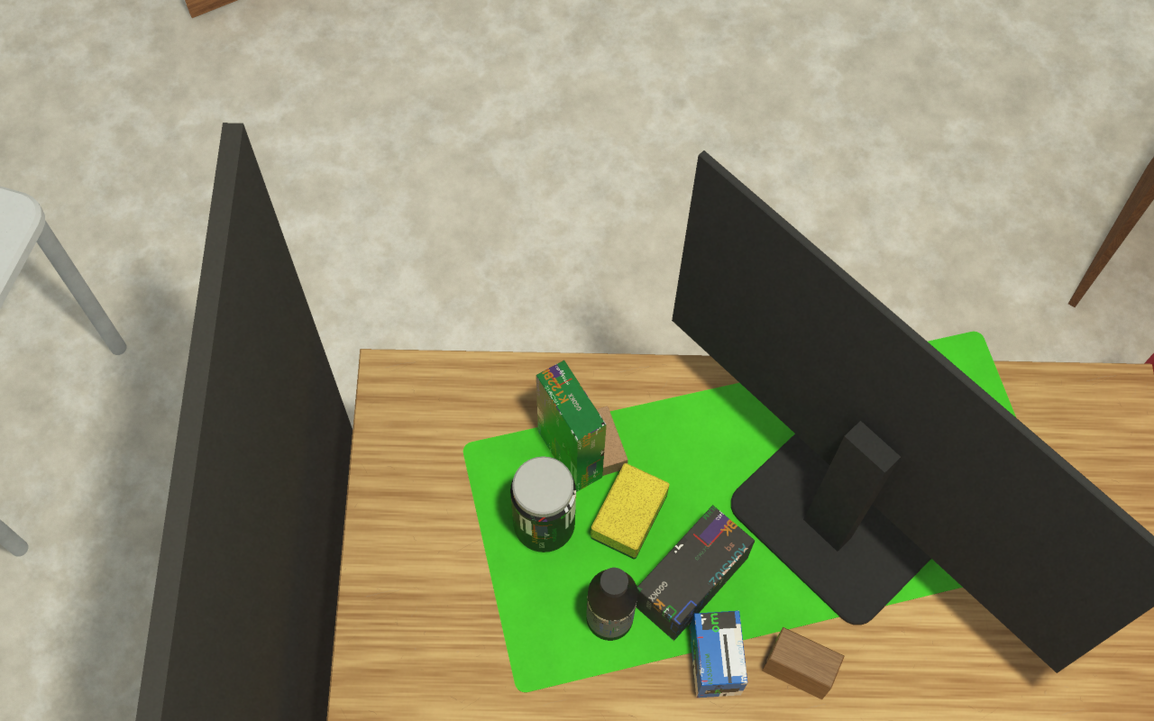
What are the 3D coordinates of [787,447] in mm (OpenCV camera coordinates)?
(259, 107, 1731)

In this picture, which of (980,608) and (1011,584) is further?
(980,608)

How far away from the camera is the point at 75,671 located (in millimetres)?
2219

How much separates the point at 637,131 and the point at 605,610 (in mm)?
1327

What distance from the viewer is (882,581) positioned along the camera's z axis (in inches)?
65.37

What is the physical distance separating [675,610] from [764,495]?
0.208 metres

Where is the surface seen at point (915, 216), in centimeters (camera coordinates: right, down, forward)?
(62.1, -26.4, 258.5)

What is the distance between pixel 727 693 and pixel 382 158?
4.534 ft

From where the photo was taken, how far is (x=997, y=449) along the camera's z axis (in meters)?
1.280

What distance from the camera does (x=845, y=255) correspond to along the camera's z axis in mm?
2549

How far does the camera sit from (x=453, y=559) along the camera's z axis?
1678 millimetres

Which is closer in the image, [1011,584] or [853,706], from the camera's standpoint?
[1011,584]

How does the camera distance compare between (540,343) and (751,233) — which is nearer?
(751,233)

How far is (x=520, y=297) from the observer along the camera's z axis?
2506 mm

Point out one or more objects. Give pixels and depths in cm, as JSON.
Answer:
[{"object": "jar", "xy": [544, 504], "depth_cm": 155.9}]

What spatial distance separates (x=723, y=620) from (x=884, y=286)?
110.4 cm

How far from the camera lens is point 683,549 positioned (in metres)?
1.609

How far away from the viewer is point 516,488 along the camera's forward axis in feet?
5.140
